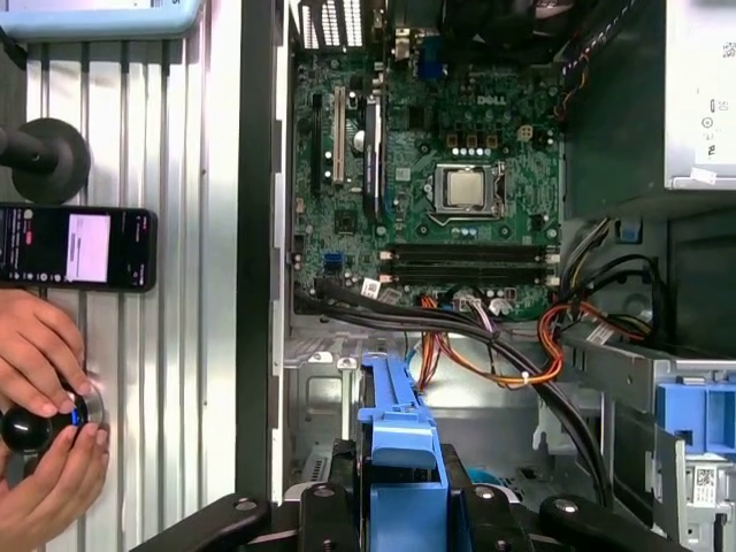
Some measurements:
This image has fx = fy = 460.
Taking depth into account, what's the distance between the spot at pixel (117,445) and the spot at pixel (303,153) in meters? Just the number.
0.335

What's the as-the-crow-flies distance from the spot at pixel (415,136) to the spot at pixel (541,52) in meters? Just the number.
0.122

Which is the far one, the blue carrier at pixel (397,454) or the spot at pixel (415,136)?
spot at pixel (415,136)

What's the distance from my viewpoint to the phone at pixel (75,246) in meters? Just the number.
0.427

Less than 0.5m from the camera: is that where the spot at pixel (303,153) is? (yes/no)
yes

